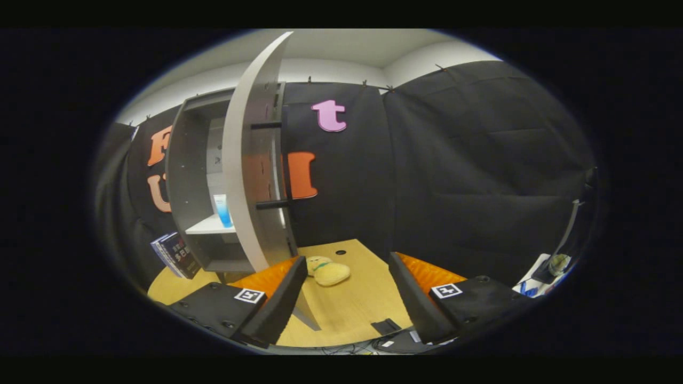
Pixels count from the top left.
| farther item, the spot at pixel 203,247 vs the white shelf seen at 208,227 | the spot at pixel 203,247 |
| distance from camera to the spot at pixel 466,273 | 80.7 cm |
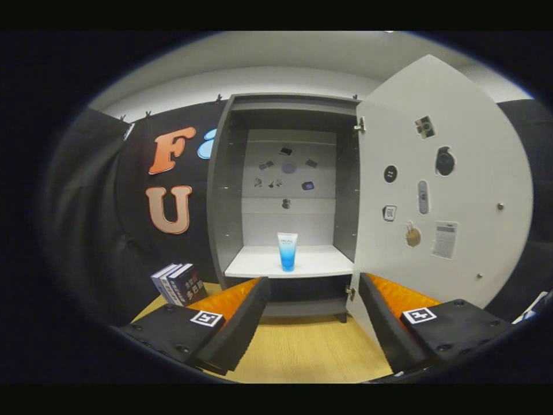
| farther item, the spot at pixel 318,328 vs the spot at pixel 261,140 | the spot at pixel 261,140 |
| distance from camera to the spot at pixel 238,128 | 62.9 cm |
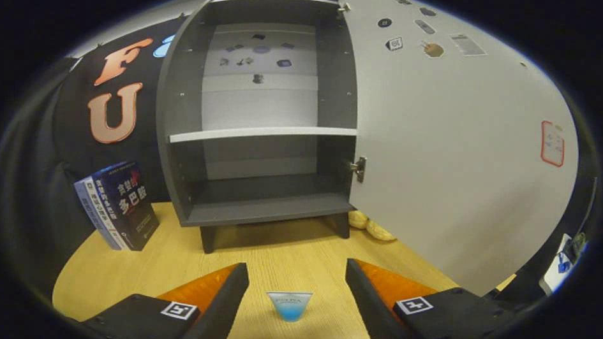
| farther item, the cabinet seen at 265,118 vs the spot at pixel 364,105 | the cabinet seen at 265,118 |
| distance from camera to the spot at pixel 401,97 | 32.8 cm |
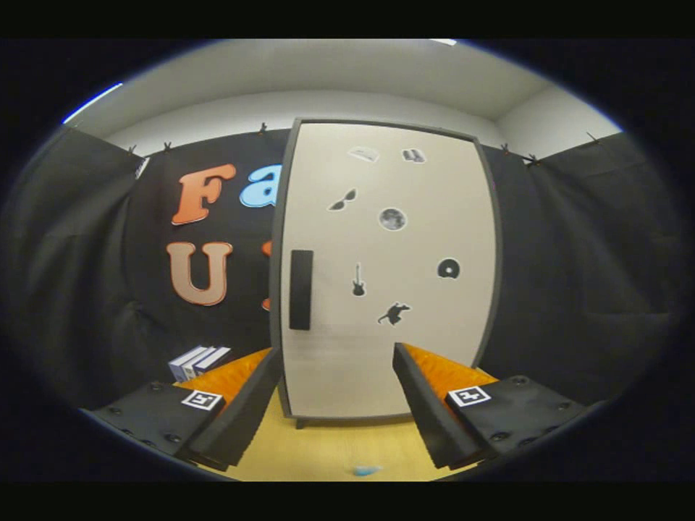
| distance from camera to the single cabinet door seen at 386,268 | 38.2 cm |
